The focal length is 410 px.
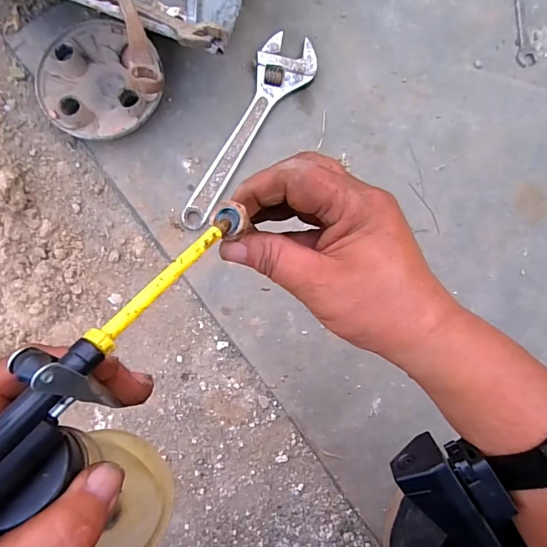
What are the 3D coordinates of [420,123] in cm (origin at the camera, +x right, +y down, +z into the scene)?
(21.2, -21.1, 58.9)

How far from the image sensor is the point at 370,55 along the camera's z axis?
594mm

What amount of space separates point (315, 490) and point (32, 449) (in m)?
0.491

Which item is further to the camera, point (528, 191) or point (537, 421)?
point (528, 191)

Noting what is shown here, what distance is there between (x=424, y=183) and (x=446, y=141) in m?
0.069

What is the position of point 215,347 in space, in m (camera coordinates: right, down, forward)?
(-0.078, 0.104, 0.565)

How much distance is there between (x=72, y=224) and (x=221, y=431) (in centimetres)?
33.9

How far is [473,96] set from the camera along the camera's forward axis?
0.597m

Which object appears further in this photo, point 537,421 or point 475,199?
point 475,199

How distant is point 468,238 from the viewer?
1.913 ft

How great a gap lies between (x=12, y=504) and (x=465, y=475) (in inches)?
7.89

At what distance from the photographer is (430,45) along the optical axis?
0.601 m

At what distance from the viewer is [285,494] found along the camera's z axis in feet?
1.805

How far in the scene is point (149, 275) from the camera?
565 mm

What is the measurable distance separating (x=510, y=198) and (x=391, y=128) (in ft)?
0.672

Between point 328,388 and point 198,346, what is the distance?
189 mm

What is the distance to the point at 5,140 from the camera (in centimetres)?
56.2

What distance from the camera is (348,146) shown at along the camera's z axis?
58.2cm

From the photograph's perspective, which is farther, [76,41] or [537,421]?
[76,41]

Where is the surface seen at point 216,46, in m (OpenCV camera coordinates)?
(-0.059, -0.241, 0.470)

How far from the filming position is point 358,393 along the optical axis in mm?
545
